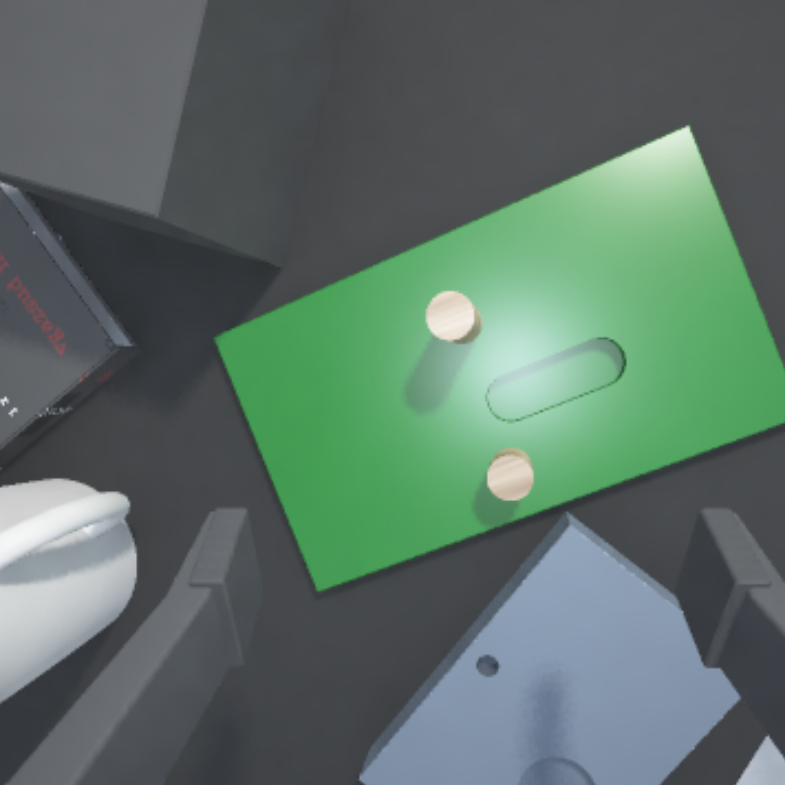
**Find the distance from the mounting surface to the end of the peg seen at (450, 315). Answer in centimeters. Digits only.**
4.2

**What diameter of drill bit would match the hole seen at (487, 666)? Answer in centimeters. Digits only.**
0.8

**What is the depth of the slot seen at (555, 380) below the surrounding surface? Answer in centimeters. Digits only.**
0.8

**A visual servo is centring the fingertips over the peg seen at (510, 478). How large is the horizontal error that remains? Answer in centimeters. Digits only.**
0.6

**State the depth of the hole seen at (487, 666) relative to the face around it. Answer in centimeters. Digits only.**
1.0

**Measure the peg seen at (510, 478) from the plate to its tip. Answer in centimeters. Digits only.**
2.1

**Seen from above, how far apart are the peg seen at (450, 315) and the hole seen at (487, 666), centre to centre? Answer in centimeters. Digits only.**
12.7

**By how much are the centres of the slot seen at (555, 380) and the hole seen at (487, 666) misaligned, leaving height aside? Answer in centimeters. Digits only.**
10.8

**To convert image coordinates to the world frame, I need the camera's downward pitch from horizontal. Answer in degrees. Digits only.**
79

